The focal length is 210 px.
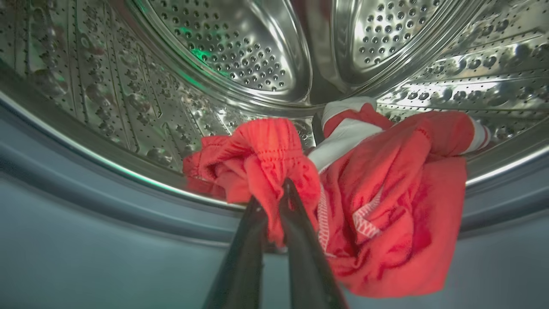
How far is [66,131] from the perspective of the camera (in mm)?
133

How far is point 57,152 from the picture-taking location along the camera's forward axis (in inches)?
5.00

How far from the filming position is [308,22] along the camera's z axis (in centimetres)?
30.6

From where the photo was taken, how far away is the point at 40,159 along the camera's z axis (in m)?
0.118
